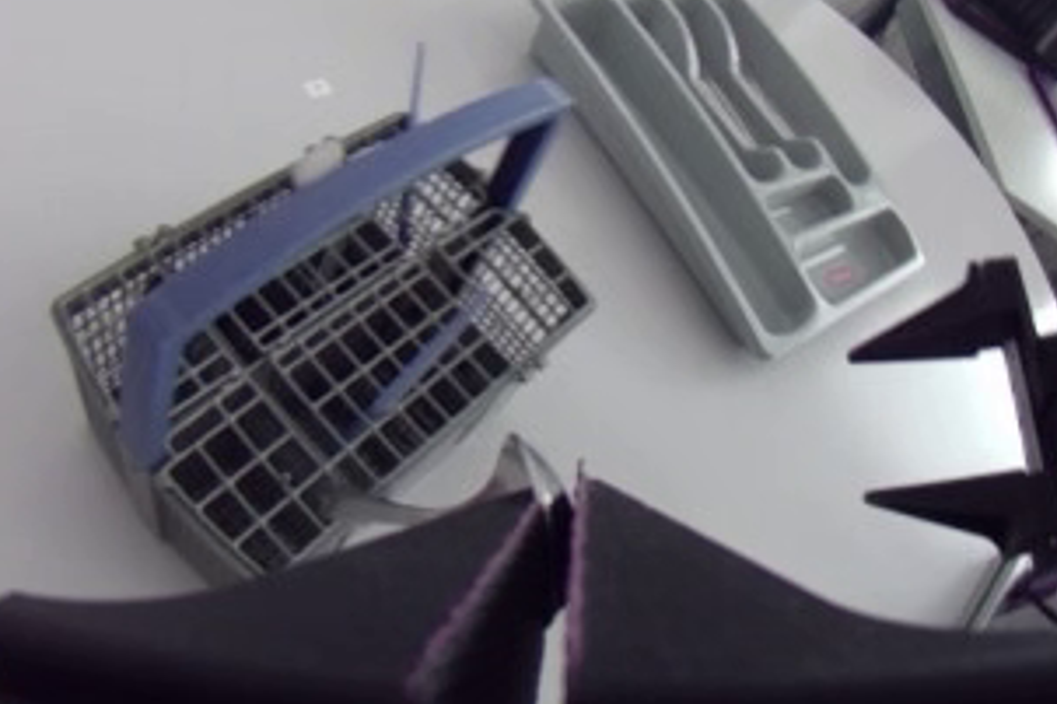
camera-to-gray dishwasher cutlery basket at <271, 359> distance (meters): 0.300
